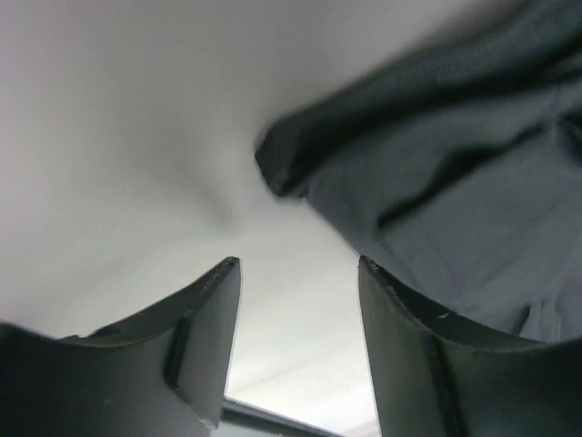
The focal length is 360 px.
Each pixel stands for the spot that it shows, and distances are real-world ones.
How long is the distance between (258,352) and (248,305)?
0.072 meters

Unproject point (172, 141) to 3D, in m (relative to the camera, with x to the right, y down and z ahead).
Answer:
(-0.043, -0.027, 0.123)

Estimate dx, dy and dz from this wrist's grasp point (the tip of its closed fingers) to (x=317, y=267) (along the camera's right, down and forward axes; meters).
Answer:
(0.011, 0.008, 0.050)

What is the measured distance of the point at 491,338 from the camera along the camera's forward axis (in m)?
0.066

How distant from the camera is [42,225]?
13.7 centimetres

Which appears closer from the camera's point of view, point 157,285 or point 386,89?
point 386,89

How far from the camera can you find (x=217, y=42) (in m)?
0.103

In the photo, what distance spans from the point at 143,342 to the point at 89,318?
156mm

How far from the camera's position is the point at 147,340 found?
0.064 meters

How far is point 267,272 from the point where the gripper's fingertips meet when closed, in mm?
48

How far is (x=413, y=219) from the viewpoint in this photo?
5.95 inches

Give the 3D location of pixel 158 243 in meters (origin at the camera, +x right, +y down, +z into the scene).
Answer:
(-0.061, 0.011, 0.158)

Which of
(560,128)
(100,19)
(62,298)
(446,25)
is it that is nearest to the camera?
(100,19)

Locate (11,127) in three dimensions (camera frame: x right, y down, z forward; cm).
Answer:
(-8.7, -2.8, 10.7)

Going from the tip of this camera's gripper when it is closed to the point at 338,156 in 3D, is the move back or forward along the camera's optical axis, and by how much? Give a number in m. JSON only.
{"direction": "back", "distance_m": 0.024}

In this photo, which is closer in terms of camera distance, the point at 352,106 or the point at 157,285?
the point at 352,106

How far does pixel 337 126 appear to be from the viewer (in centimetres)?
12.6

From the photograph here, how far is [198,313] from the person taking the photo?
0.090 metres

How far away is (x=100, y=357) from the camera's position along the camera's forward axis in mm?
47

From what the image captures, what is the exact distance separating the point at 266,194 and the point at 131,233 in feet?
0.197

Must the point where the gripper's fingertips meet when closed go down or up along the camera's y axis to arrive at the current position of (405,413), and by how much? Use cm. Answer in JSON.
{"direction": "down", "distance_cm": 2.6}

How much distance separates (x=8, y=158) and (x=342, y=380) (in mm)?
336

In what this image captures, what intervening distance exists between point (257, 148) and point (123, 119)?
0.046 m

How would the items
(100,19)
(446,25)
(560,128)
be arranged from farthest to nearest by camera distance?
1. (560,128)
2. (446,25)
3. (100,19)

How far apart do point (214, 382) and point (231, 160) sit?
0.076 m

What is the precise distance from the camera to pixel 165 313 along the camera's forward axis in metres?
0.087
